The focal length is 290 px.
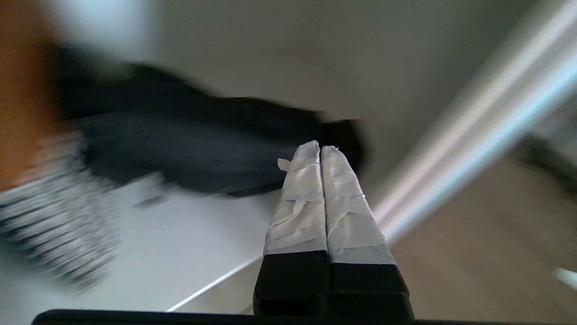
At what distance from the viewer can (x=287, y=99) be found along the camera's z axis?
711 mm

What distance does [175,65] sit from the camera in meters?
0.596

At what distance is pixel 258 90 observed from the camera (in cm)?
70.3
